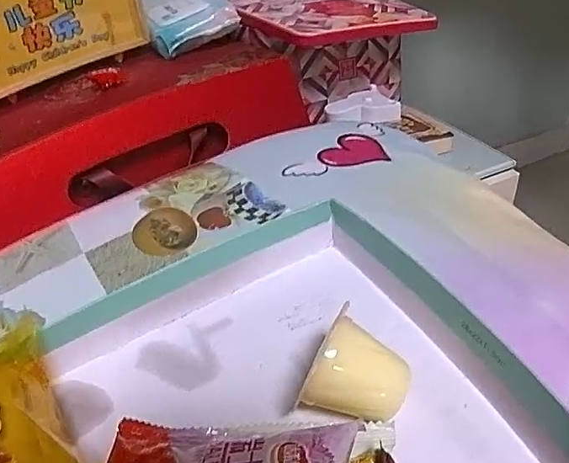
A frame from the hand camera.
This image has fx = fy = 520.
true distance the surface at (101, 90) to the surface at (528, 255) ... 39.7 cm.
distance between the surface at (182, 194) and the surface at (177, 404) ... 17.8 cm.
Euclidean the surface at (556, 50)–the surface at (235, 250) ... 125.2 cm.
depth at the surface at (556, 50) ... 114.8 cm.
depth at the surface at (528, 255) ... 28.0 cm.
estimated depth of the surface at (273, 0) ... 57.7 cm.
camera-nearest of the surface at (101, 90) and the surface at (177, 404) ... The surface at (177, 404).
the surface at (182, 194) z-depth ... 35.8 cm.
